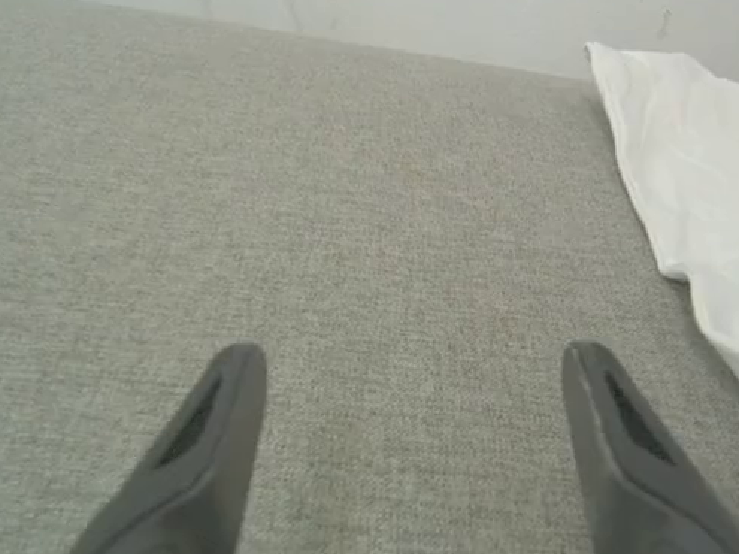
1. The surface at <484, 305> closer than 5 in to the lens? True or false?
false
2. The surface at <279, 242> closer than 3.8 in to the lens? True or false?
false
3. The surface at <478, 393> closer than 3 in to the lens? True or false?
false
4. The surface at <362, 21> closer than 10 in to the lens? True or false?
false
